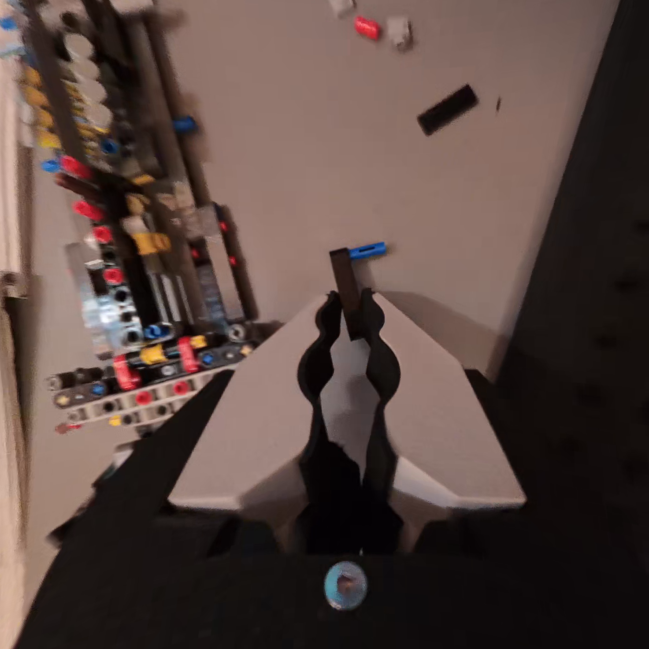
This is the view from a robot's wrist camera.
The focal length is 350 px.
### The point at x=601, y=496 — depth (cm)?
12.4 cm

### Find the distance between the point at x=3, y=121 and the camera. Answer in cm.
18.4 cm

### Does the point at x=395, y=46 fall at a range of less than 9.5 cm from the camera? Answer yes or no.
no

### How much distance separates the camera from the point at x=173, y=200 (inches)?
6.6 in

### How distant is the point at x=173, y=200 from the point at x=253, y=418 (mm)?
125 mm

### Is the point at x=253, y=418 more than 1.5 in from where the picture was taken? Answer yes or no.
yes

